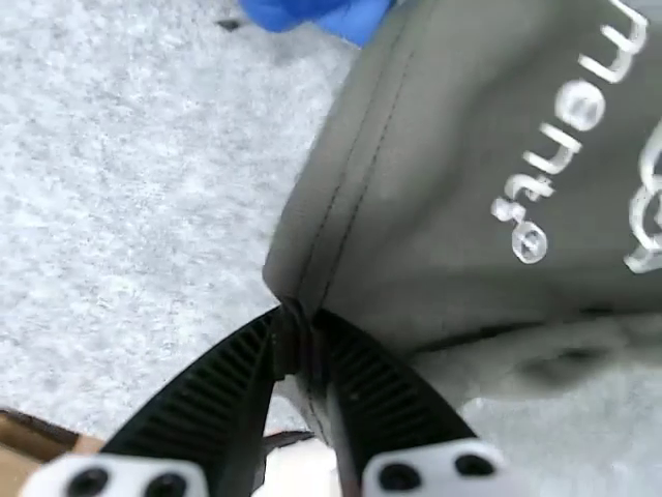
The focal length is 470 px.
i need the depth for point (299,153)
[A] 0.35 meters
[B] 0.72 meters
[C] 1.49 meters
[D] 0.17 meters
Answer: [D]
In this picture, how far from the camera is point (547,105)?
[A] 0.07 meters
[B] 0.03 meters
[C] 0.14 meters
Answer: [C]
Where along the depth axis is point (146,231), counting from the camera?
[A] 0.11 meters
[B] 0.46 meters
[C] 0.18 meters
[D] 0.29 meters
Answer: [C]
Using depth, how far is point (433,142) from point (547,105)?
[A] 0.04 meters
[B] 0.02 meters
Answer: [A]
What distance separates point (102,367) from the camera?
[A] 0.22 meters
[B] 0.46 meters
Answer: [A]
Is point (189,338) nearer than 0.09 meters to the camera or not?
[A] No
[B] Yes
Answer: [A]
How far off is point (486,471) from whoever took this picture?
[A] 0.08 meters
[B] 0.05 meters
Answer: [A]
